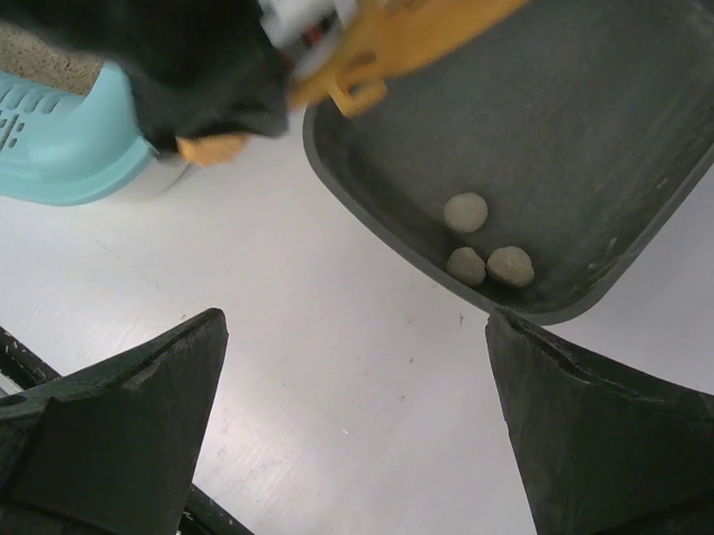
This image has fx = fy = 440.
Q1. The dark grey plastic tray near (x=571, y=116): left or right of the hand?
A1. Right

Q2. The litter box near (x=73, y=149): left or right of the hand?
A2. Left

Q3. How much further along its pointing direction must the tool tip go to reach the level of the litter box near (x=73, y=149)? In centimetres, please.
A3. 15.8 cm

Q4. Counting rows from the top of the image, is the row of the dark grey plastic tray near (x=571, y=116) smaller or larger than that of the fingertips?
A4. Smaller

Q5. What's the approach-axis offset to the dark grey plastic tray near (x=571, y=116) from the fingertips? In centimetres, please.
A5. 25.2 cm

